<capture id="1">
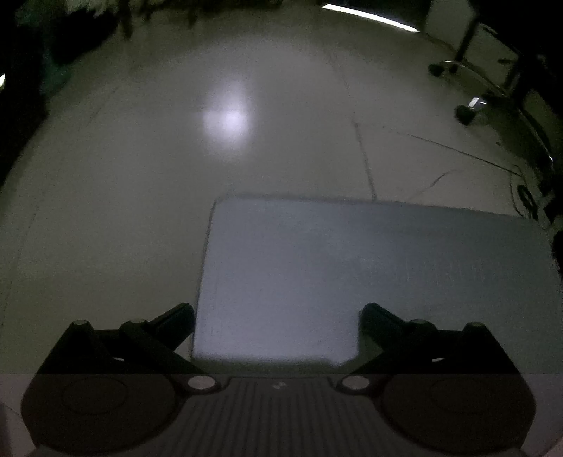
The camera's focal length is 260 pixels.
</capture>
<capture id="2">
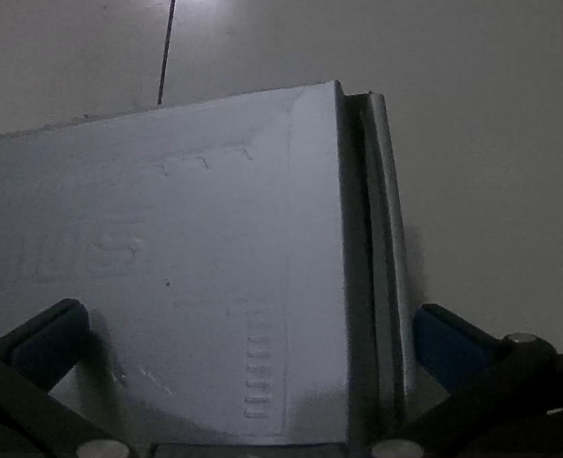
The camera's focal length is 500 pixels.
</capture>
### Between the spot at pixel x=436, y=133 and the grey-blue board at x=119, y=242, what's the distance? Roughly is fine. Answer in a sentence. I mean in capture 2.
Between the spot at pixel x=436, y=133 and the grey-blue board at x=119, y=242, the distance is 25 cm.

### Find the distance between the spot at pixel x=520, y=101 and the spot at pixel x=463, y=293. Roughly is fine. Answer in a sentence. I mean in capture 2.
The straight-line distance between the spot at pixel x=520, y=101 and the spot at pixel x=463, y=293 is 15 cm.

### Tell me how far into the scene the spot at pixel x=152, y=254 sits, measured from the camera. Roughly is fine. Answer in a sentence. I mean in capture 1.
The depth of the spot at pixel x=152, y=254 is 33 cm.

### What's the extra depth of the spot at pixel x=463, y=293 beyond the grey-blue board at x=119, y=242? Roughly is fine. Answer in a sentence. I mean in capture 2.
With the grey-blue board at x=119, y=242 set to zero depth, the spot at pixel x=463, y=293 sits at 15 cm.

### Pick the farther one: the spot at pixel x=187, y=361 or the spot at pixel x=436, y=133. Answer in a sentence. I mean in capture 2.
Measured from the camera, the farther of the spot at pixel x=187, y=361 and the spot at pixel x=436, y=133 is the spot at pixel x=436, y=133.

